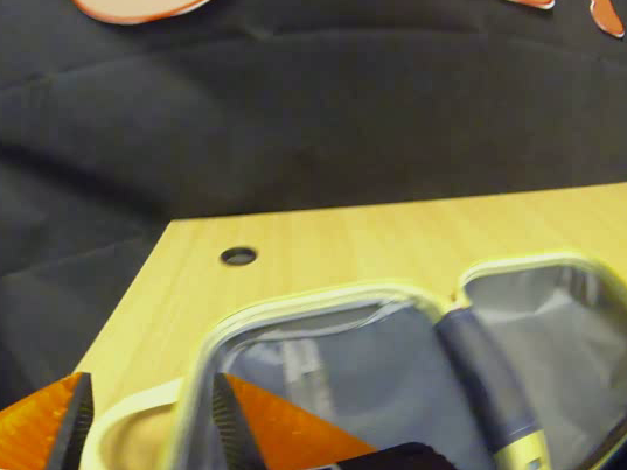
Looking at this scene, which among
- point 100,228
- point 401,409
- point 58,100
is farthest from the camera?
point 100,228

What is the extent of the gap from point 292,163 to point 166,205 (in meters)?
0.23

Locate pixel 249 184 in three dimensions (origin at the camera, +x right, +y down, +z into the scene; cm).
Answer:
(-10.4, -9.3, 60.5)

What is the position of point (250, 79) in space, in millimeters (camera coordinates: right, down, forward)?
(-74, -251, 492)

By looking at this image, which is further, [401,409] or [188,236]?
[188,236]

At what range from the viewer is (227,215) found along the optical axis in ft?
2.08

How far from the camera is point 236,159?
1.876ft

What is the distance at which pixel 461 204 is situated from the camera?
65.2 centimetres

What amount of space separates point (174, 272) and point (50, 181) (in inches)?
11.48

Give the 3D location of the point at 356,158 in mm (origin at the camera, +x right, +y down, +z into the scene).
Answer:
(75, -134, 590)

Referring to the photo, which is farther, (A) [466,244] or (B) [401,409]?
(A) [466,244]

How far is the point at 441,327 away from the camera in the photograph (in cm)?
31.9

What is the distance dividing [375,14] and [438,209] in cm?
36.4

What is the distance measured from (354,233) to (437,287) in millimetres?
174

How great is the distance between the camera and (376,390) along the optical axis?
0.28m

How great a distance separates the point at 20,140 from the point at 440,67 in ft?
2.27

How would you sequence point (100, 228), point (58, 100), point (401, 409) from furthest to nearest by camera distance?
point (100, 228)
point (58, 100)
point (401, 409)

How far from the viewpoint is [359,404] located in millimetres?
270

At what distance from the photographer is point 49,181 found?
0.51m

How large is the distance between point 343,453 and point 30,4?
658mm

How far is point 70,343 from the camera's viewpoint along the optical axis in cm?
59.2

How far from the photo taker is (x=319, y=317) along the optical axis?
0.35m
